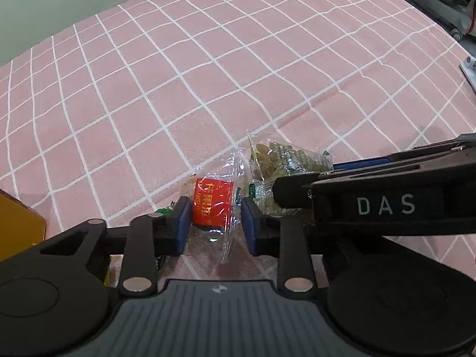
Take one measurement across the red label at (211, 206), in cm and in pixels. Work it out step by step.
Real span ≈ 2.5 cm
Edges: (210, 225), (214, 179)
Span in pixels = √((214 - 210)² + (225 - 179)²) = 46 px
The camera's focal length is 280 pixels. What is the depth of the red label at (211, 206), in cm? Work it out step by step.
Distance = focal length · real span / span in pixels = 280 · 2.5 / 46 = 15.2 cm
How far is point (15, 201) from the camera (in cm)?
15.1
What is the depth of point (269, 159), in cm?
17.0
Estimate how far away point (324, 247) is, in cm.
9.0
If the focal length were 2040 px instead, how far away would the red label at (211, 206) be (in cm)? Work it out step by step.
Distance = focal length · real span / span in pixels = 2040 · 2.5 / 46 = 110.9 cm
